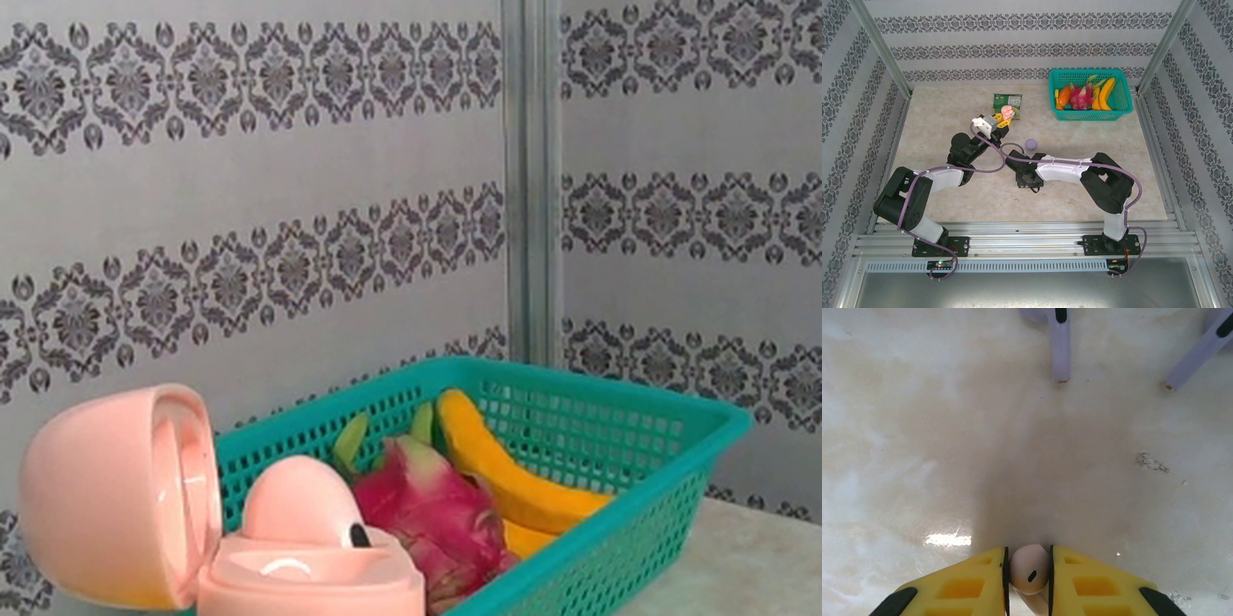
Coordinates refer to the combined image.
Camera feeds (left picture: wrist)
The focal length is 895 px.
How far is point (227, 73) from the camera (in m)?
0.586
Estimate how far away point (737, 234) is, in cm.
70.2
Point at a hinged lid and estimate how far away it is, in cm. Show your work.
Position in the image: (118, 497)
Opposite edges: (121, 392), (121, 605)
Size in pixels = 605 - 392 = 213 px
Real size: about 2.0 cm
Distance = focal length * real size / size in pixels = 895 * 2.0 / 213 = 8.4 cm
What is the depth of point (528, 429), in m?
0.681
